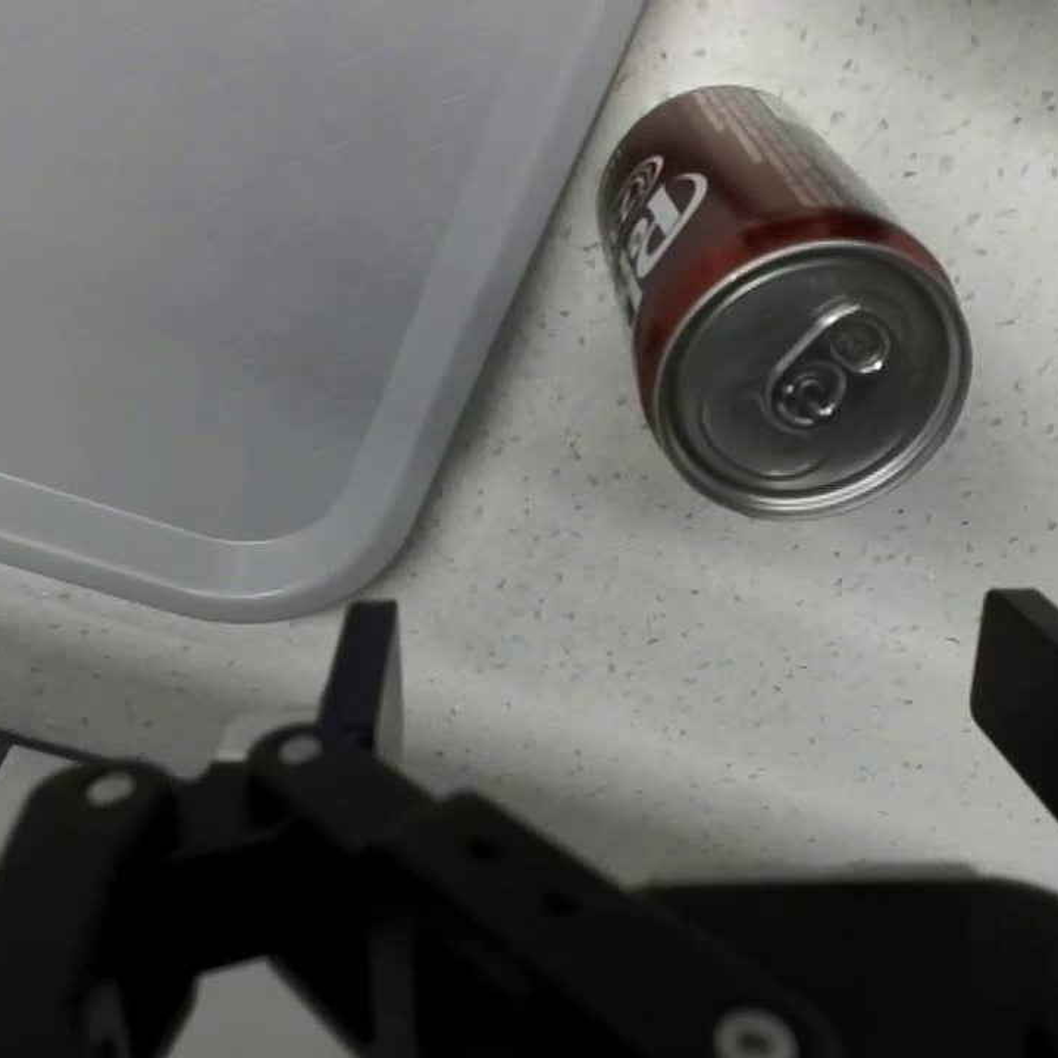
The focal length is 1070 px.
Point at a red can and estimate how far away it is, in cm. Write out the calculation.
Location: (778, 316)
Edges: (633, 334), (935, 258)
Apparent size = sqrt((935 - 633)^2 + (334 - 258)^2) = 311 px
Actual size ≈ 5.1 cm
Distance = focal length * actual size / apparent size = 1070 * 5.1 / 311 = 17.5 cm
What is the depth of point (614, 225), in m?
0.237
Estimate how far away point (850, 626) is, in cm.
35.2
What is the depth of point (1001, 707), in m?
0.153
